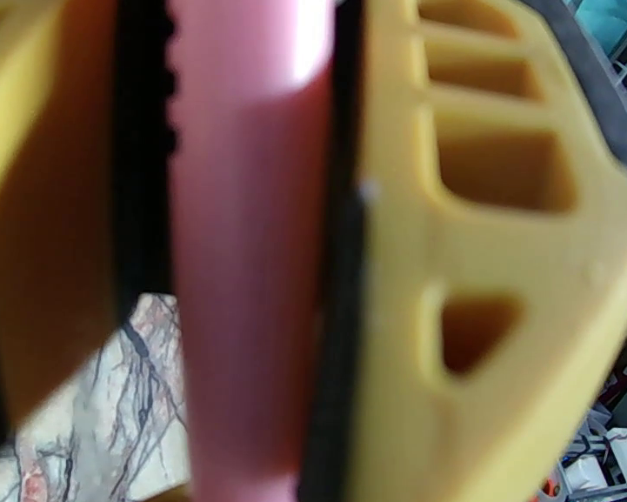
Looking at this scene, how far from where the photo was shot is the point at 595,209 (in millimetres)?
35

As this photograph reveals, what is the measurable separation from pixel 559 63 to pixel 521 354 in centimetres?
3.1

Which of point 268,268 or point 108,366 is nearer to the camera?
point 268,268

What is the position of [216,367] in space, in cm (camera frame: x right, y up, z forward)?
(-0.8, -1.0, 4.9)

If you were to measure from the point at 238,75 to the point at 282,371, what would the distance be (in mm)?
25

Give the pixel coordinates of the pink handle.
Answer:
(250,51)

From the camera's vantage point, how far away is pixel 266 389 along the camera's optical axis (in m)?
0.05

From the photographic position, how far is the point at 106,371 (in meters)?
0.48

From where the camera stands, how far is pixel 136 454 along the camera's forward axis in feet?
1.44

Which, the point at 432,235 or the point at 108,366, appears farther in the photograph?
the point at 108,366

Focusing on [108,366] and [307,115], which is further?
[108,366]

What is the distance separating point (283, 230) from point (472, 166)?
0.62 inches

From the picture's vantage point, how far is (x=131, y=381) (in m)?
0.49

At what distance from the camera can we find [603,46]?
0.63m

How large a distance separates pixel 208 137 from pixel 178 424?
0.49 m

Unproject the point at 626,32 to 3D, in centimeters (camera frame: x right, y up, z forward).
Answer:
(41.2, 26.8, 61.9)

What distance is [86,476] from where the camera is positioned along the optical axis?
15.60 inches

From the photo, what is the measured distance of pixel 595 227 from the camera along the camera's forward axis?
1.34 inches
